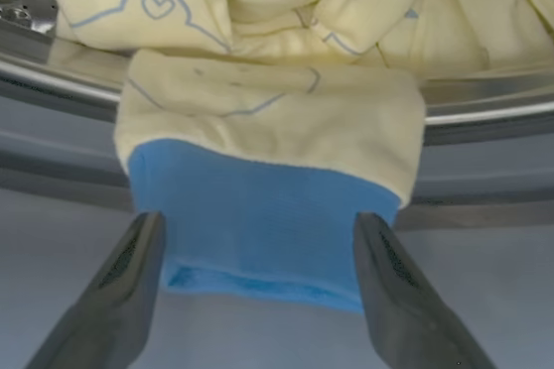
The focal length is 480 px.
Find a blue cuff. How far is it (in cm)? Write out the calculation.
Position in the image: (260, 217)
Opposite edges: (241, 294), (267, 164)
Size in the image = √((267 - 241)² + (294 - 164)²) = 133 px
True size ≈ 3.5 cm
Distance from the camera = focal length × true size / size in the image = 480 × 3.5 / 133 = 12.6 cm
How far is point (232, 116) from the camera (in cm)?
13.9
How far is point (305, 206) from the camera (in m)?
0.13
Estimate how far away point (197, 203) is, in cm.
13.2
